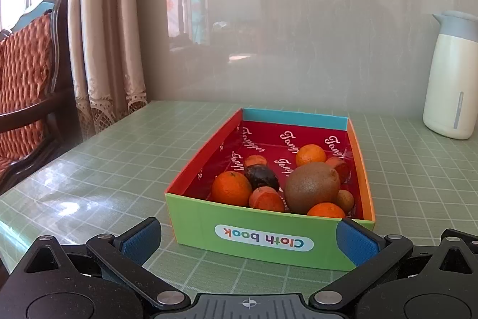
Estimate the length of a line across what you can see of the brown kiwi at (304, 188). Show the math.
True span ≈ 5.7 cm
Edges: (284, 196), (339, 176)
Apparent span = √((339 − 284)² + (196 − 176)²) = 59 px
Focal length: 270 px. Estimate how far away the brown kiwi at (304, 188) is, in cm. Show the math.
Depth = focal length × true span / apparent span = 270 × 5.7 / 59 = 26.1 cm
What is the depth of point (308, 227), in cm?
18.6
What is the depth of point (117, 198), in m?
0.30
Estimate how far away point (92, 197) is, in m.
0.29
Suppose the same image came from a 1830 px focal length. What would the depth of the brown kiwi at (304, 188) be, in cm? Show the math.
Depth = focal length × true span / apparent span = 1830 × 5.7 / 59 = 176.8 cm
